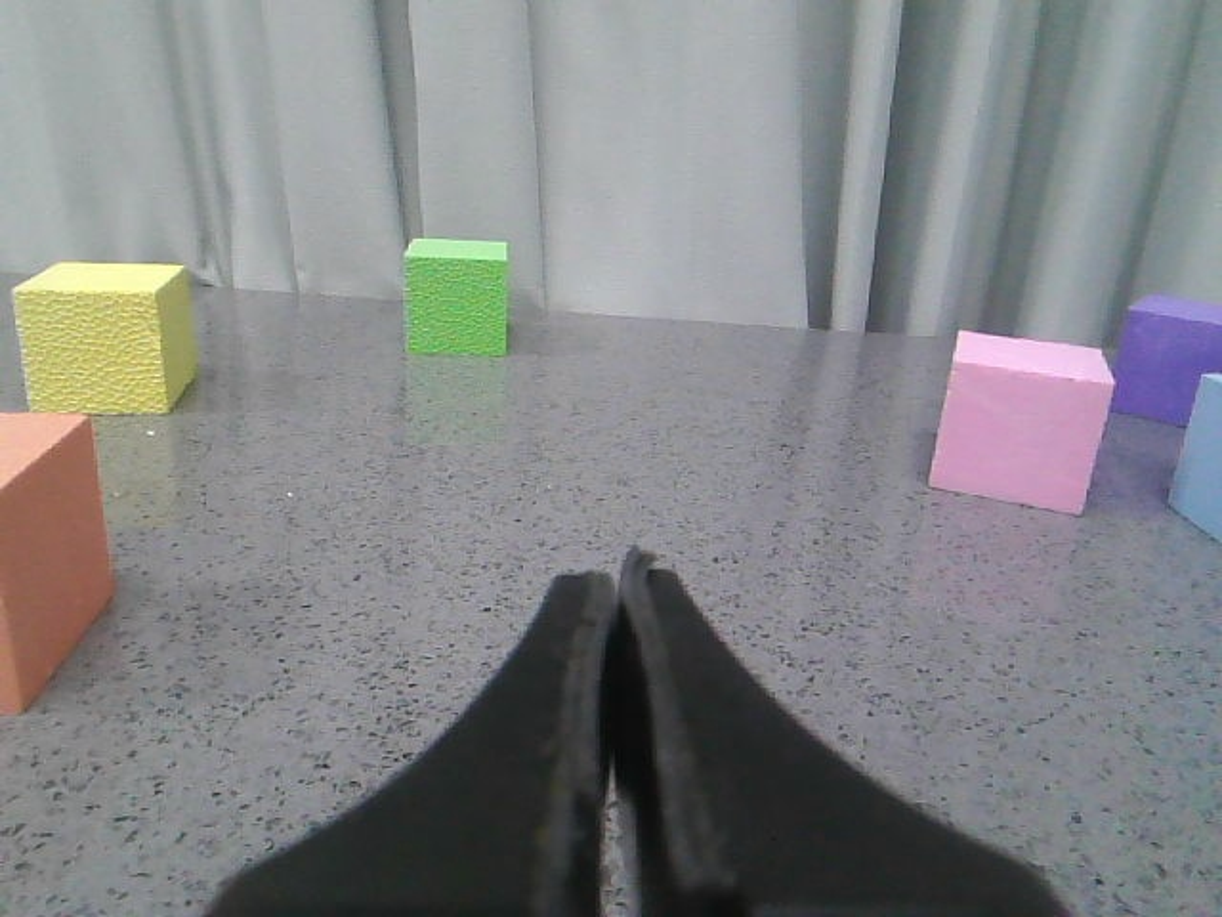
**From this vantage point, how far off is the green cube at 455,291?
(a) 383 mm
(b) 559 mm**
b

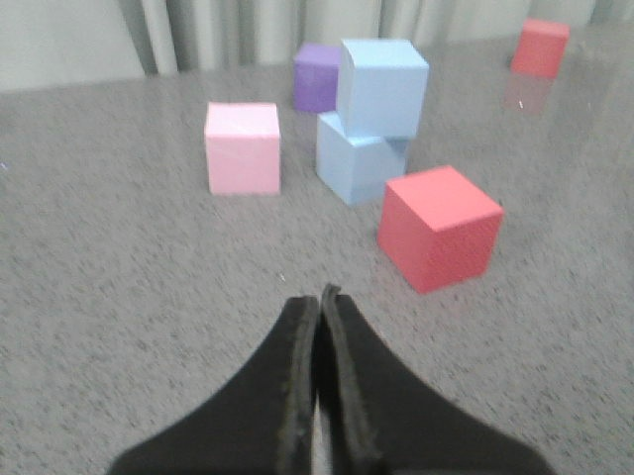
**From this vantage point, how far off is the red cube at 538,56?
(a) 3065 mm
(b) 1464 mm
(c) 700 mm
(d) 334 mm**
c

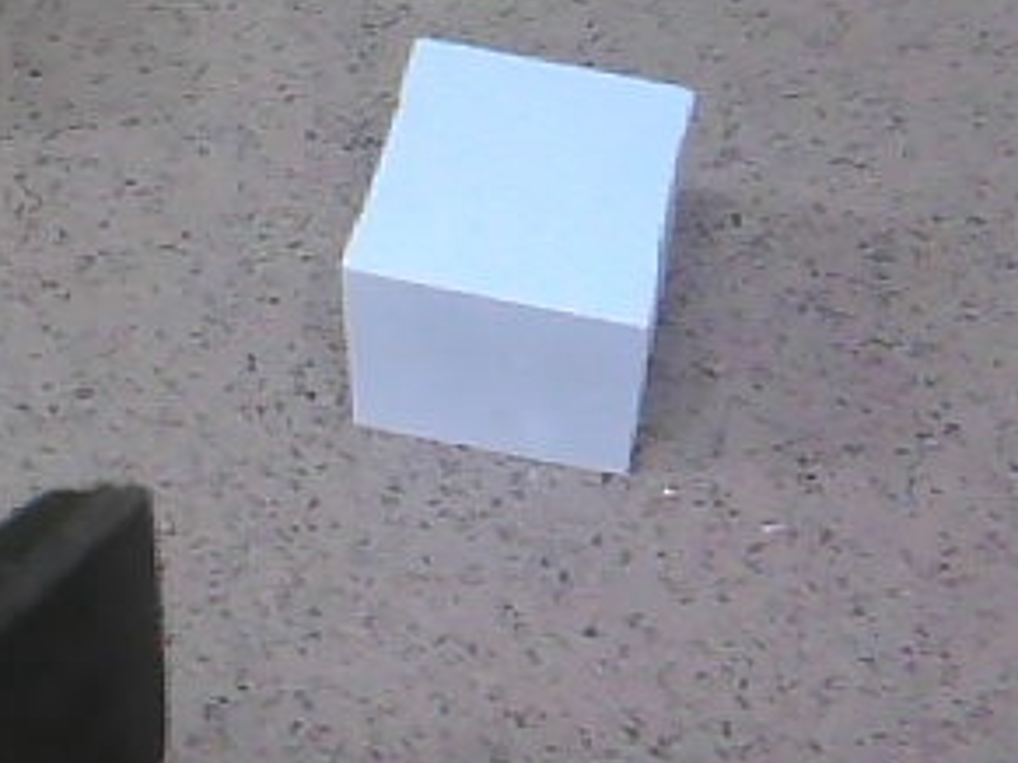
**From this vantage point, how far off is the blue block?
(a) 151 mm
(b) 70 mm
(c) 705 mm
(d) 326 mm**
d

